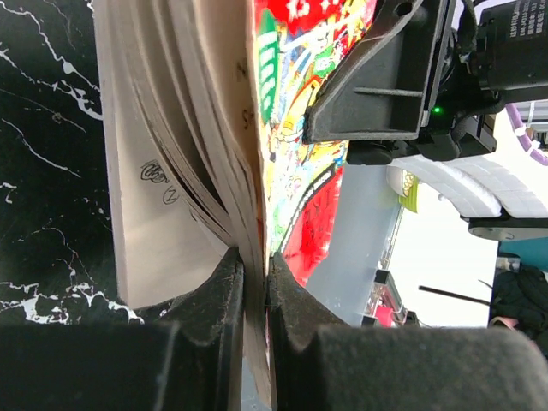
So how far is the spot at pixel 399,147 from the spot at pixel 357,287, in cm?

around 40.5 cm

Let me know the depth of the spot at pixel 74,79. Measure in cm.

around 22.8 cm

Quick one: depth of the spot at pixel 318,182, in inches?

around 7.8 in

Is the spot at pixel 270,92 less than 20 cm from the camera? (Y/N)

Y

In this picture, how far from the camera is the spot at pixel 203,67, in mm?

around 104 mm

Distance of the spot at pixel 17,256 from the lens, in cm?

around 20.8 cm

